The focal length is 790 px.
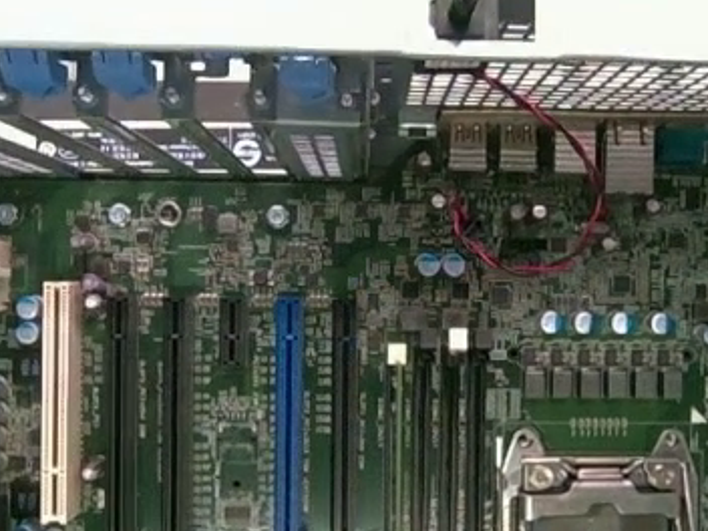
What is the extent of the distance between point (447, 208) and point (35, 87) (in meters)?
0.16

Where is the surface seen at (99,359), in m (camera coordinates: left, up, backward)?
(0.094, -0.035, -0.299)

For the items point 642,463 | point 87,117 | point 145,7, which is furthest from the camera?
point 642,463

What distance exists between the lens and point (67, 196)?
30.1cm

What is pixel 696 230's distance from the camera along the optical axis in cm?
29.7

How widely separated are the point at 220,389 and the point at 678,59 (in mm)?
206

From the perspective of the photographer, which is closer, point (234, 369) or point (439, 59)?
point (439, 59)

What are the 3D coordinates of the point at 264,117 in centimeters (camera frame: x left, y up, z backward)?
(2.1, 3.5, -19.1)

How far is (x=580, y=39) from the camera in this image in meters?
0.15

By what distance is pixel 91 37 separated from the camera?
14.9 centimetres

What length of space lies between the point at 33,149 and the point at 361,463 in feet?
0.51

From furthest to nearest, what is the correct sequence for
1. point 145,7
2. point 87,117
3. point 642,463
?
1. point 642,463
2. point 87,117
3. point 145,7

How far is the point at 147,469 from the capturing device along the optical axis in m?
0.30

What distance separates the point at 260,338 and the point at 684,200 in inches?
6.67

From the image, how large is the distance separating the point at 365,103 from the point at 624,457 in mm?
182

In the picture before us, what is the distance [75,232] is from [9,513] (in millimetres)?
107

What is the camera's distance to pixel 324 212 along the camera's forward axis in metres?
0.30

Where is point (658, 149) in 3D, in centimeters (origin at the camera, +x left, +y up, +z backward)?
(-11.2, 4.3, -28.7)

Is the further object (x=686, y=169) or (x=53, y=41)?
(x=686, y=169)

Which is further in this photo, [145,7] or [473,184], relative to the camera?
[473,184]

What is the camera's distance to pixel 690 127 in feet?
0.91

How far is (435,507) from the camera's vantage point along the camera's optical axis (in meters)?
0.29

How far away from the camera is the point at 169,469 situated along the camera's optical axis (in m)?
0.29
